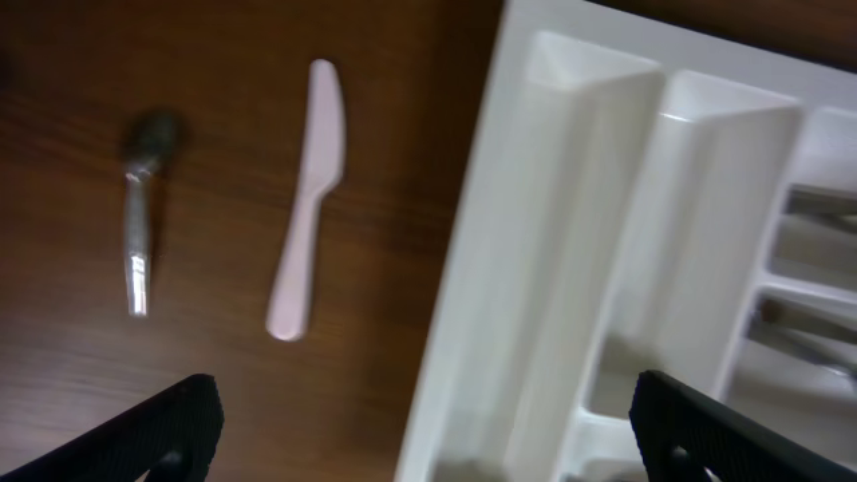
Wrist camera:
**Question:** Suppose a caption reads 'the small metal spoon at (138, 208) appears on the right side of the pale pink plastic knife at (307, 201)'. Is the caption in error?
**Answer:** yes

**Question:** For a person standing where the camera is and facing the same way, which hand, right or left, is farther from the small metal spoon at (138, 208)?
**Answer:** right

